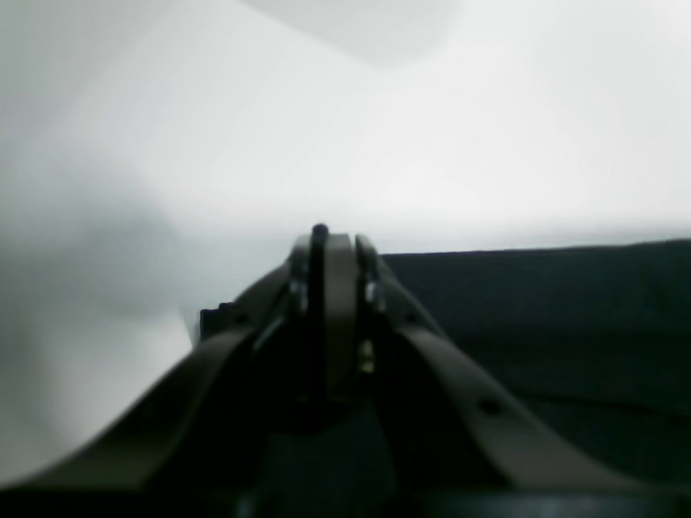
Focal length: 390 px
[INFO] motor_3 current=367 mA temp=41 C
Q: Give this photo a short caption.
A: Gripper over dark fabric
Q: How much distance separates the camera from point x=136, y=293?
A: 22.0 cm
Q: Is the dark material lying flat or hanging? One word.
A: Flat
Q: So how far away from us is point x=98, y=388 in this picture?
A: 20.8 cm
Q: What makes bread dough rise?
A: Yeast
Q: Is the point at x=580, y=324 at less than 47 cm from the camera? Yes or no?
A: Yes
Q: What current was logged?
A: 367 mA
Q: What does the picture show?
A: A dark gripper reaches over what looks like dark fabric lying on a plain white surface.
